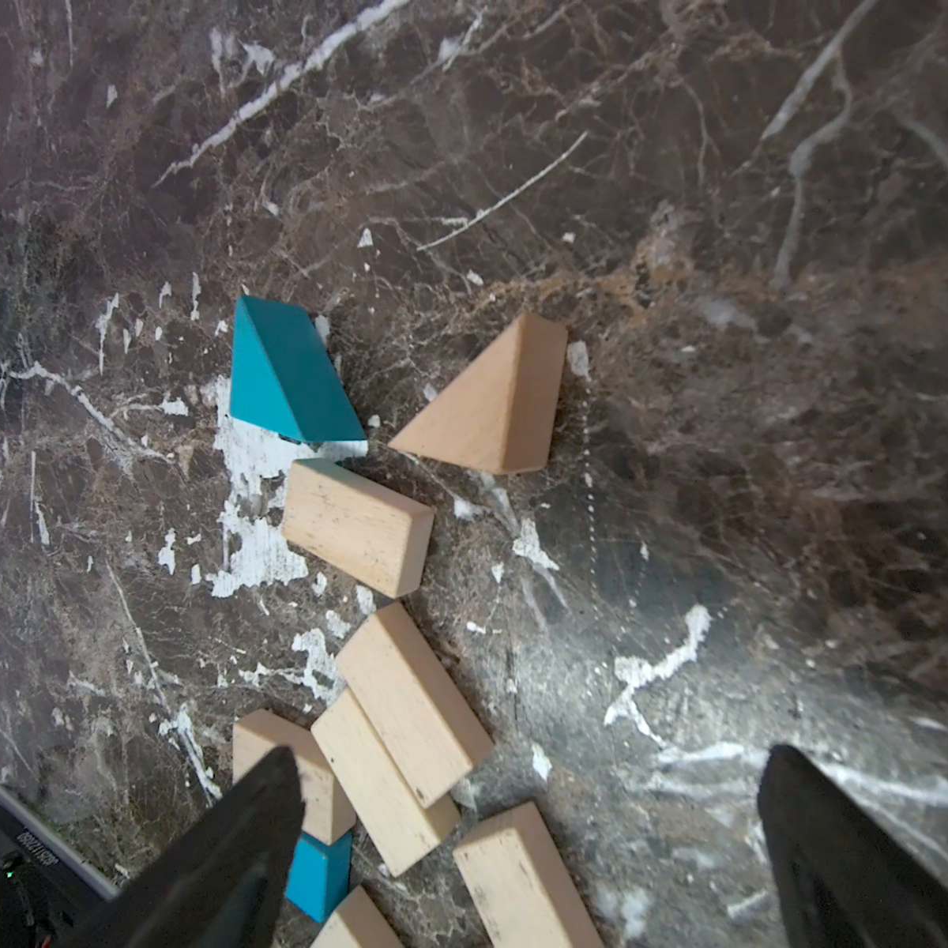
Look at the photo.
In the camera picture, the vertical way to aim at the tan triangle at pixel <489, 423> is up.
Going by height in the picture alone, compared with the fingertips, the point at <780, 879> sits lower.
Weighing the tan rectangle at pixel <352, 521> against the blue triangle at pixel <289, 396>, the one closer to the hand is the tan rectangle.
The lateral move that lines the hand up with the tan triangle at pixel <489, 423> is 0.5 inches left.
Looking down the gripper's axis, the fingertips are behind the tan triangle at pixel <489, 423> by 2.8 inches.
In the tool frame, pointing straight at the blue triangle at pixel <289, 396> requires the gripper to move up.
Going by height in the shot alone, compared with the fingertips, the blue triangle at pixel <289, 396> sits higher.
